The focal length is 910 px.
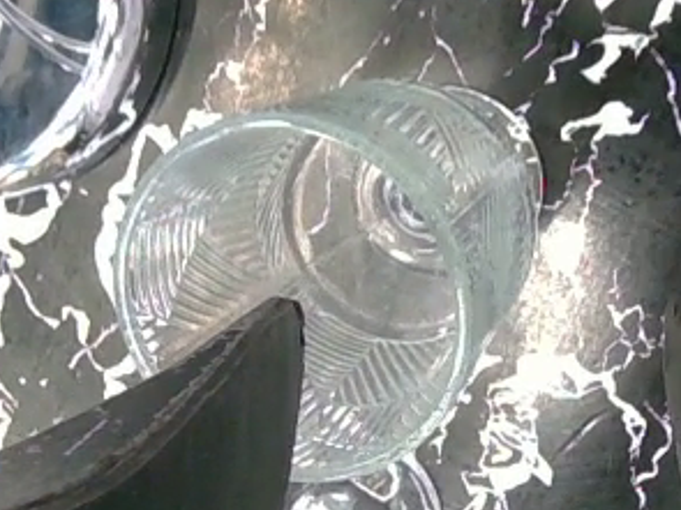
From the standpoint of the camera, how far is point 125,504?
3.22 inches

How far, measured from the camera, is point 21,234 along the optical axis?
322 millimetres

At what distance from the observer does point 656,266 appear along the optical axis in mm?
248

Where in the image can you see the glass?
(333, 266)

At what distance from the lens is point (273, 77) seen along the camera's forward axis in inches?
10.82

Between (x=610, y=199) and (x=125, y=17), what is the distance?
15.0cm

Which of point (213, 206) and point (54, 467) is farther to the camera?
point (213, 206)

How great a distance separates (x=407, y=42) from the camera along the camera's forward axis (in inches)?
10.15

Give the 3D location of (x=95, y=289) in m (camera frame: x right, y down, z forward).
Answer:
(-0.079, 0.011, 0.317)

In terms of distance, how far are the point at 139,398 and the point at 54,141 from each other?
20.4 cm

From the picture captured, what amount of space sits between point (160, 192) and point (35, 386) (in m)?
0.19

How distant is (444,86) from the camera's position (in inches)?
10.15

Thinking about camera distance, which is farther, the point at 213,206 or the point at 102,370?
the point at 102,370

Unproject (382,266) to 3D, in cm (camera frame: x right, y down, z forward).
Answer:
(1.1, 0.3, 23.0)

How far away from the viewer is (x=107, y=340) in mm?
320

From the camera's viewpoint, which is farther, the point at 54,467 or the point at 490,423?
the point at 490,423

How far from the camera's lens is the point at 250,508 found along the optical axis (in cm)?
12.1

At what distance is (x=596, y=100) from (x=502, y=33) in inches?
1.28
